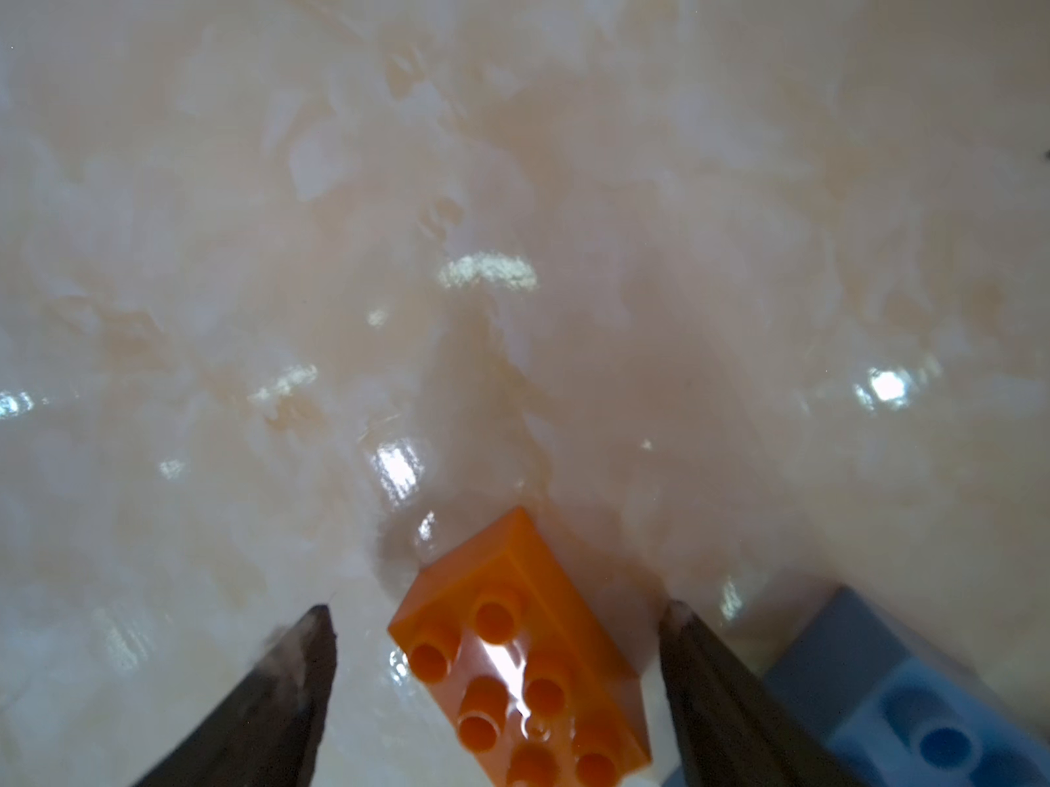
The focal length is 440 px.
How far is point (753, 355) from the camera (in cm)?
8.8
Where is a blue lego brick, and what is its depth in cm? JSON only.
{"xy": [903, 714], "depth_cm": 7.6}
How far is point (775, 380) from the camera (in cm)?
8.8
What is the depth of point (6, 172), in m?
0.112
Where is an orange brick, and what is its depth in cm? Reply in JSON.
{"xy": [526, 673], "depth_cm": 8.2}
